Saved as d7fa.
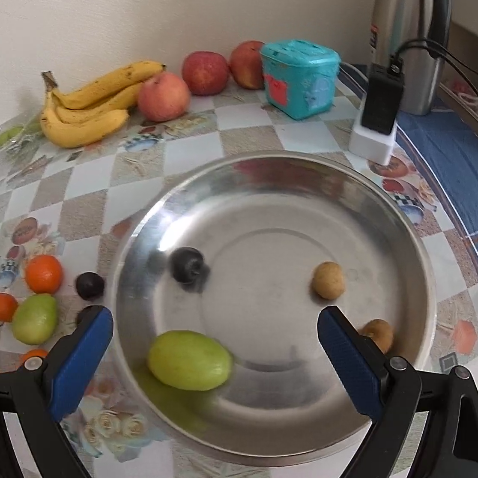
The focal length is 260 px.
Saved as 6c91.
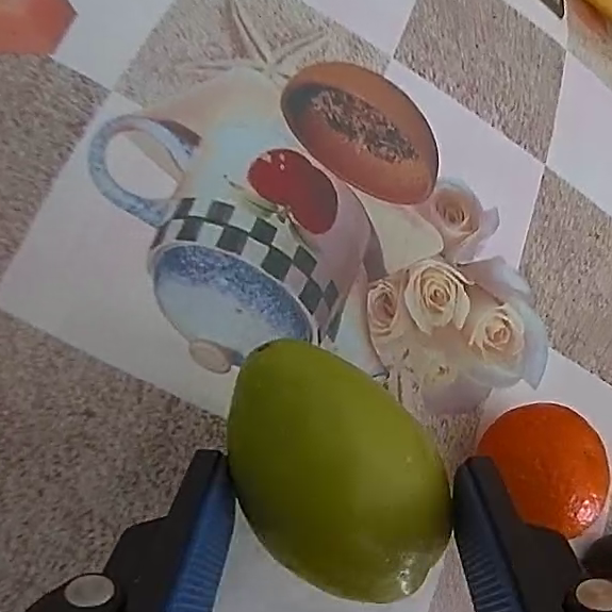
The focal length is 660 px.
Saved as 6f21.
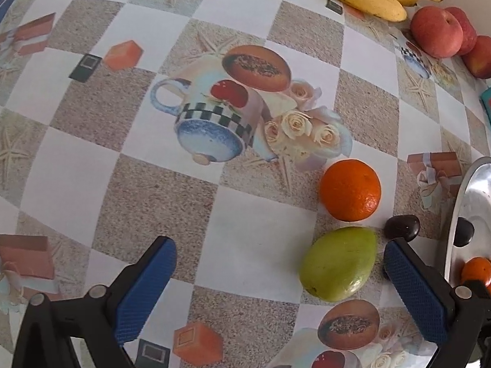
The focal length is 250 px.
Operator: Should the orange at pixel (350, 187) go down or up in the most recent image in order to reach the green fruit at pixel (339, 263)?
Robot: down
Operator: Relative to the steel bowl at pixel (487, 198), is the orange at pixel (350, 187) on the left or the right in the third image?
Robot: left
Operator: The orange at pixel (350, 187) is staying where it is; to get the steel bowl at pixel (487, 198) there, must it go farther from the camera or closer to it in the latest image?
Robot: closer
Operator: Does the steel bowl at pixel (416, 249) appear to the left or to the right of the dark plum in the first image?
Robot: right
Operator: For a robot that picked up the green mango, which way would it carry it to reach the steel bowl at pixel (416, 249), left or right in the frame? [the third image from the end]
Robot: right
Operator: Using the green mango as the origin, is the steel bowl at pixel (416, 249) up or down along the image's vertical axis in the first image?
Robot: up
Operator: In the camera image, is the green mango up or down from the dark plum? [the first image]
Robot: down
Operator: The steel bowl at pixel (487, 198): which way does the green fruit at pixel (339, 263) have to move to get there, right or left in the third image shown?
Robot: right
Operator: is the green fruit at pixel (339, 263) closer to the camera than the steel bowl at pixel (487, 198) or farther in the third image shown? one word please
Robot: closer
